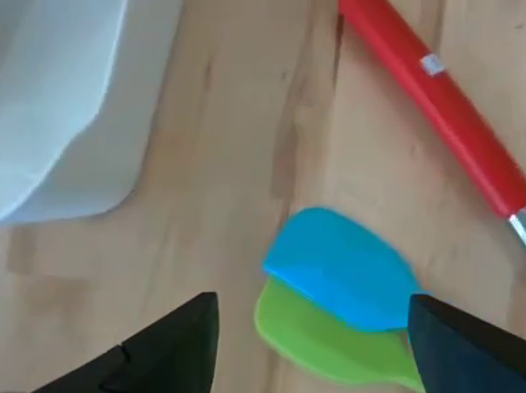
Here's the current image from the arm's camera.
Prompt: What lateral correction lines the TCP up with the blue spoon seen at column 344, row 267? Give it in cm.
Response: The sideways correction needed to align the end effector with the blue spoon seen at column 344, row 267 is 1.8 cm to the right.

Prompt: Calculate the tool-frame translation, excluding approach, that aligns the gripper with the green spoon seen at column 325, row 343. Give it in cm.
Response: The sideways and vertical offset from the gripper's axis to the green spoon seen at column 325, row 343 is 1.0 cm to the right and 4.6 cm down.

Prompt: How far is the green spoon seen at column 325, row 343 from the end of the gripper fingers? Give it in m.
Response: The separation between the fingertips and the green spoon seen at column 325, row 343 measures 0.070 m.

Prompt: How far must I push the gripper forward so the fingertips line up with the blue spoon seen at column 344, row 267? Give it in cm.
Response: The approach-axis offset between the TCP and the blue spoon seen at column 344, row 267 is 6.4 cm.

